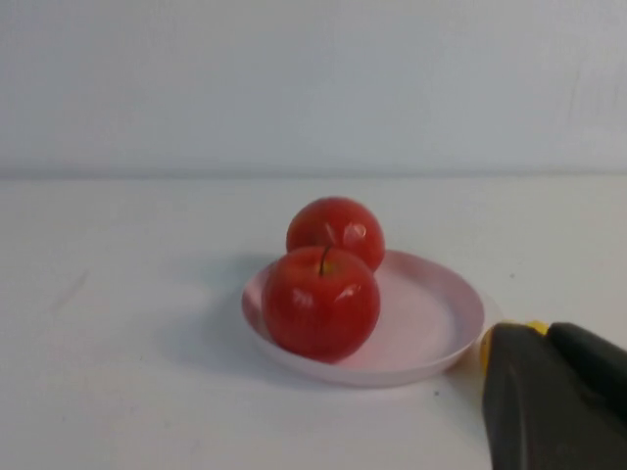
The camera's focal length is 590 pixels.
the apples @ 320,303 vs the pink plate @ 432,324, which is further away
The pink plate.

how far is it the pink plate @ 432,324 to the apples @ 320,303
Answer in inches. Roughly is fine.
5 in.

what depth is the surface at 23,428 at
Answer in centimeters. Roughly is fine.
36 cm.

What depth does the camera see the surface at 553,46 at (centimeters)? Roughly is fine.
68 cm.

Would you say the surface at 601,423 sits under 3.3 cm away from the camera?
No.

